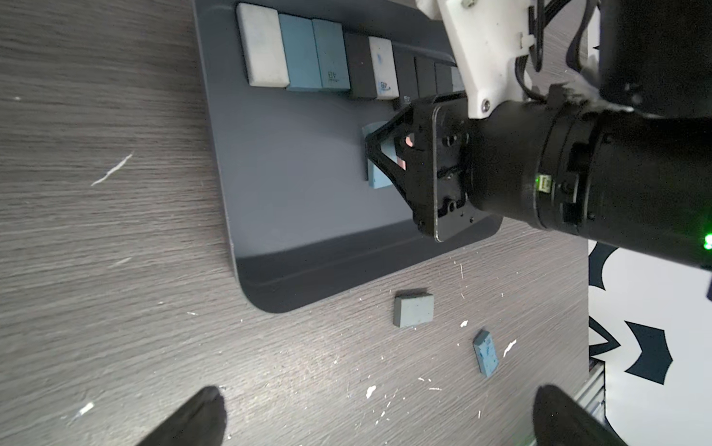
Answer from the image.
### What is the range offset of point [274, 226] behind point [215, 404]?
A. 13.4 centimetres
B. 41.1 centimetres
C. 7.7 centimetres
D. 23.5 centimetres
A.

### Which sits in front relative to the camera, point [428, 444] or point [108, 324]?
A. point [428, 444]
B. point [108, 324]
B.

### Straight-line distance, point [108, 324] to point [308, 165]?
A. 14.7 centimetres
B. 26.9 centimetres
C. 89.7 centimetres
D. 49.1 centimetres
A.

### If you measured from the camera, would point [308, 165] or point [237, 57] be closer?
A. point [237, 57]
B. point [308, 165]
A.

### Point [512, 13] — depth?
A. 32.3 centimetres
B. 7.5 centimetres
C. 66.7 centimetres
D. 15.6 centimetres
D.

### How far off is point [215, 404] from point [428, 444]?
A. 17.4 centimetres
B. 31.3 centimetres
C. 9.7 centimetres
B.

